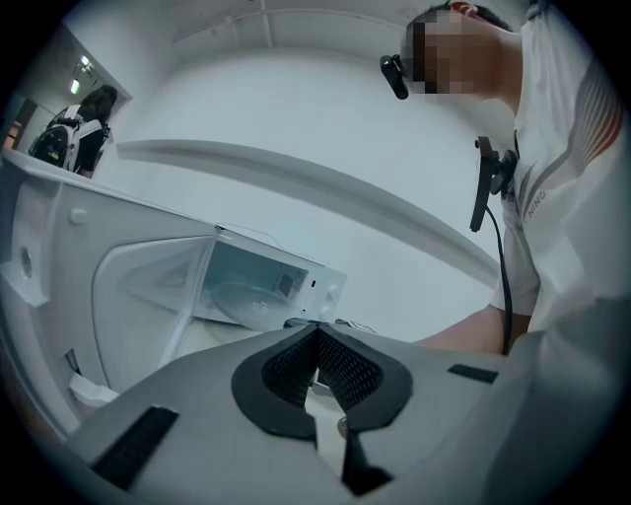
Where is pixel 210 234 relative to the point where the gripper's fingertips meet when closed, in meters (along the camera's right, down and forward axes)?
(-0.222, -0.090, 0.151)

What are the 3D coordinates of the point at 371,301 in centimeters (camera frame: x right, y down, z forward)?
(31.0, 28.0, 80.3)

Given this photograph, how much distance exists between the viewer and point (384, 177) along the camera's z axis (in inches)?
27.02

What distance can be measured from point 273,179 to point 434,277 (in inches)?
47.54

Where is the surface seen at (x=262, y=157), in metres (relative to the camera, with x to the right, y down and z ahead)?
(-0.319, -0.560, 0.758)

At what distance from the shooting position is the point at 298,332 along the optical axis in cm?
9.3

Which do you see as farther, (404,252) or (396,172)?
(404,252)

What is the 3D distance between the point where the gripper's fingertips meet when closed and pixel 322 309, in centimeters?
38.9

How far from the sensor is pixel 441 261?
0.836 metres

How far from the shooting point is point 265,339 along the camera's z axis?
81 mm

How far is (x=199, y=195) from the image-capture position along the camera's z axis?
81.8 cm

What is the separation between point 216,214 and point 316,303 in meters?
0.820

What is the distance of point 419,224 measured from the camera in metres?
0.842

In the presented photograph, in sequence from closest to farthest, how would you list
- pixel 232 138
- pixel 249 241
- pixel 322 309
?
pixel 249 241 < pixel 322 309 < pixel 232 138

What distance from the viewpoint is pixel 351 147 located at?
693mm

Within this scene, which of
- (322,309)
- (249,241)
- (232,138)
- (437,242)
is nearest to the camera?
(249,241)

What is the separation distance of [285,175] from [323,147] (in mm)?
288

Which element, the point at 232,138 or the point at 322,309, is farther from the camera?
the point at 232,138

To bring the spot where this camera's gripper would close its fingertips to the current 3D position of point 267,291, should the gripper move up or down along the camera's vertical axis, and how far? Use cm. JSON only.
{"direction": "down", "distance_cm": 12.2}

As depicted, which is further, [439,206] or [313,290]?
[439,206]

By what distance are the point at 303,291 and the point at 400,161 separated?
0.855 meters

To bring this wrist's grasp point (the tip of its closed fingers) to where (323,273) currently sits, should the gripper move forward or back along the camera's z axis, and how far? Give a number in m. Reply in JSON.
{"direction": "forward", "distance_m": 0.374}

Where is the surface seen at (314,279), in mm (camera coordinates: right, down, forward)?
(-10, 88, 480)

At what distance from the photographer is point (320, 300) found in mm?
476

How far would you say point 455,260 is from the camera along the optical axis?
84.1 cm

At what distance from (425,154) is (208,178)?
143.7cm

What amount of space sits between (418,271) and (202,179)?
1.572 m
